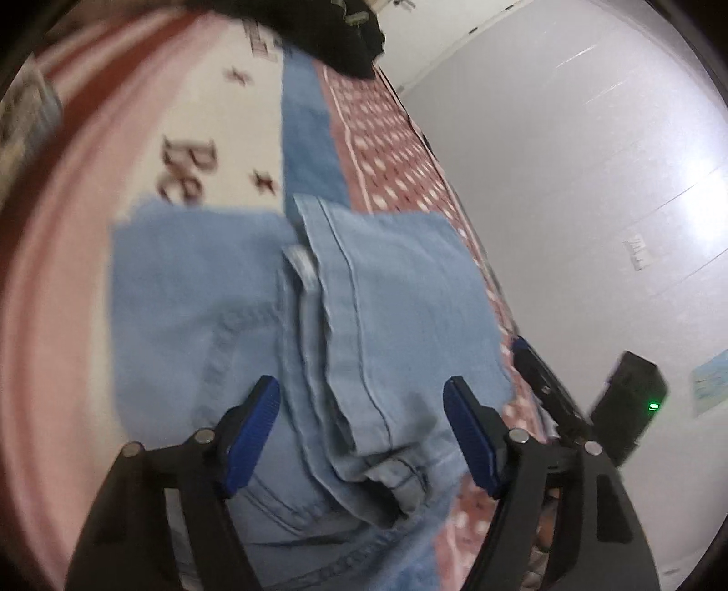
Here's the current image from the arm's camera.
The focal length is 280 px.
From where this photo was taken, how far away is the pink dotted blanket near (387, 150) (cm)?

Around 41.7 cm

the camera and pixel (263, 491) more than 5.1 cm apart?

Yep

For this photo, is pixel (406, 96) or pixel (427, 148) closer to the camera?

Pixel (427, 148)

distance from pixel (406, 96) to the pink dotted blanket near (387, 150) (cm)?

Around 245.2 cm

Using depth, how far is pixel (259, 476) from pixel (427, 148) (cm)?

Around 67.5 cm

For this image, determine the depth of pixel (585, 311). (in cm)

Around 117.6 cm

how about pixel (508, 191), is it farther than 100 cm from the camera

Yep

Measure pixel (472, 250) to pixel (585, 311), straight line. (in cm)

Around 126.8 cm

